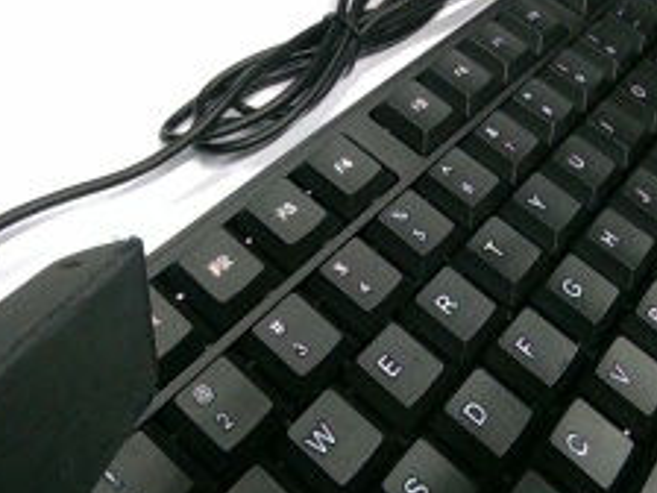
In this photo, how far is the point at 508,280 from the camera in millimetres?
140

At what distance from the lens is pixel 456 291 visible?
13.7 centimetres

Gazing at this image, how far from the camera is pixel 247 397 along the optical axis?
0.122 metres

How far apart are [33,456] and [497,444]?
3.26 inches

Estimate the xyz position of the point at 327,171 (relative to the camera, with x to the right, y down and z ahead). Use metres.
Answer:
(0.000, -0.018, 0.149)

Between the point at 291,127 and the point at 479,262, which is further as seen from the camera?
the point at 291,127

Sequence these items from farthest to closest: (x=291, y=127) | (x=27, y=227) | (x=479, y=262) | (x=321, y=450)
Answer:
(x=291, y=127) → (x=27, y=227) → (x=479, y=262) → (x=321, y=450)

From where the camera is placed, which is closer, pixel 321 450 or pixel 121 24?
pixel 321 450

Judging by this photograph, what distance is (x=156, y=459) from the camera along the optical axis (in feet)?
0.379

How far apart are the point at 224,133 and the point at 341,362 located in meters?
0.073

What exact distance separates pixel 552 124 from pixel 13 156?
14.2cm

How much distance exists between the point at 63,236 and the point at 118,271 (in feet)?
0.278

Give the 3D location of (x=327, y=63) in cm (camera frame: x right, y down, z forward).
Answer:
(0.0, -5.4, 18.8)

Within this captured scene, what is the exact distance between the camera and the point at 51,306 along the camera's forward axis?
7.5 cm

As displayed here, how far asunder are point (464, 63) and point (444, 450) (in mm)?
105

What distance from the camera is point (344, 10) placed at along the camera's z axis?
0.199 meters

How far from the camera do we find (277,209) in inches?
5.63

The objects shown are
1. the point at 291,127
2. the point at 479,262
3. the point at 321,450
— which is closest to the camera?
the point at 321,450

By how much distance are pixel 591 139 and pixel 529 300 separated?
0.054m

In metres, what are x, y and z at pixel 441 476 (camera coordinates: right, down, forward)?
(0.021, 0.043, 0.118)

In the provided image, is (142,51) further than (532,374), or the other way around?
(142,51)

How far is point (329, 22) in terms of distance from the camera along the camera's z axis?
19.5cm

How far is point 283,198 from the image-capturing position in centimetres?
14.5
